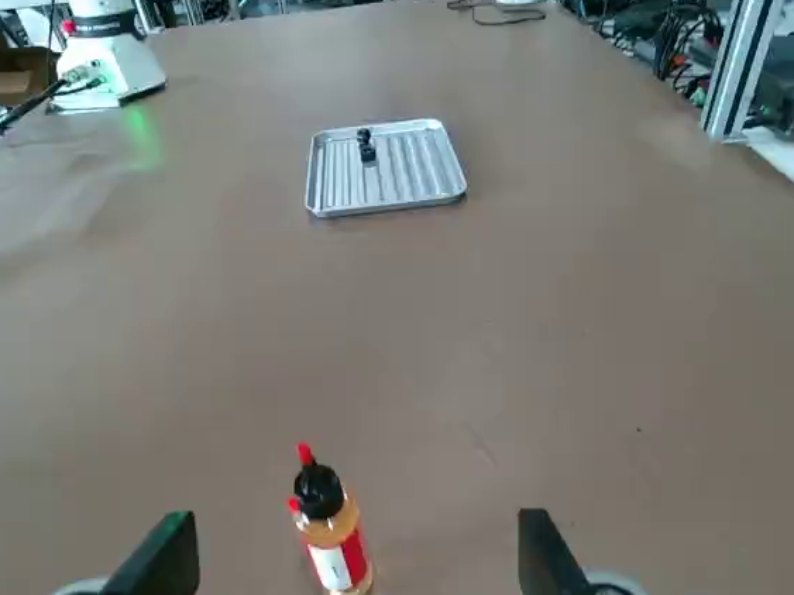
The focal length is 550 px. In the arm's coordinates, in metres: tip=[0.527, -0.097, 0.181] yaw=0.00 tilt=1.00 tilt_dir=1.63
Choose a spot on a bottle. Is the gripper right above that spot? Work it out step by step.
Bottle: pixel (326, 512)
Spot straight below the gripper: below the picture
Gap right in the picture ≈ -0.032 m
Gap up in the picture ≈ 0.057 m
Picture right, in the arm's axes = (cos(yaw), sin(yaw)) = (cos(0.00), sin(0.00)) = (1.000, 0.000)
Picture up, in the arm's axes = (-sin(yaw), cos(yaw)) = (0.000, 1.000)
Move = gap right × picture right + gap up × picture up = -0.032 × (1.000, 0.000) + 0.057 × (0.000, 1.000) = (-0.032, 0.057) m
Target = tip + move = (0.527, -0.097) + (-0.032, 0.057) = (0.495, -0.040) m
Length of the move = √((-0.032)² + 0.057²) = 0.065 m
Lined up (within 0.02 m)? 0.065 ≥ 0.02, so no
